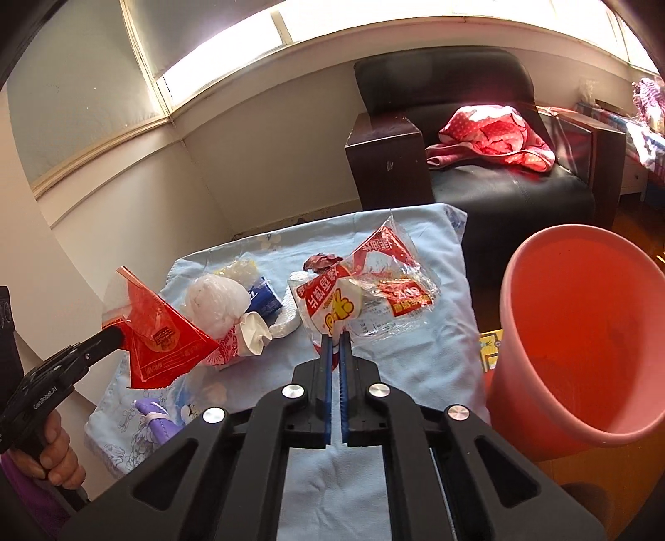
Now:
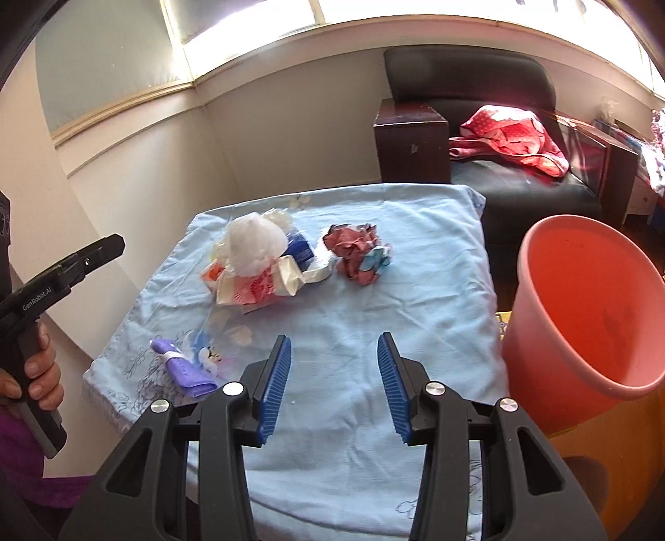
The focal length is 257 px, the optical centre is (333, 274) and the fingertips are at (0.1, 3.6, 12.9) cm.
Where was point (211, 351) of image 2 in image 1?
[191, 409]
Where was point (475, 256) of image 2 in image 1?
[453, 292]
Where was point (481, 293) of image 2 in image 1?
[459, 337]
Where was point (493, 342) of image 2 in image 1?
[471, 396]
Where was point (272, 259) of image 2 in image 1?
[236, 318]
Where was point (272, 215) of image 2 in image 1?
[234, 269]
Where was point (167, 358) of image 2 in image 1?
[149, 419]
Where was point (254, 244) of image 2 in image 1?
[211, 310]
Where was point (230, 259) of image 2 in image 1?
[194, 322]
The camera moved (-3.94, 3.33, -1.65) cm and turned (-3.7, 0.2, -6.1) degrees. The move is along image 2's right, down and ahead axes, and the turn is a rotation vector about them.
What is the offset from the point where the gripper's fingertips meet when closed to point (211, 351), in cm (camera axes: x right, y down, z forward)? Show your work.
Match in image 1: (191, 409)
Lens distortion: too large to triangulate
Depth by eye ≈ 24.5 cm
Right of the camera ≈ -13.1 cm
Down from the camera ≈ 8.3 cm
Offset = (right, down, depth) − fingertips = (-13.1, 8.3, 24.5) − (0.1, 3.6, 12.9) = (-13.2, 4.7, 11.6) cm
Would closing now pinch that exact spot? no
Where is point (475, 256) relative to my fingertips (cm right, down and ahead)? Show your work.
Match in image 1: (453, 292)
Lens distortion: too large to triangulate
Depth by eye ≈ 24.2 cm
Right of the camera ≈ 15.0 cm
Down from the camera ≈ -1.9 cm
Offset = (right, down, depth) − fingertips = (15.0, -1.9, 24.2) − (0.1, 3.6, 12.9) = (14.9, -5.5, 11.3) cm
Would closing now pinch that exact spot? no
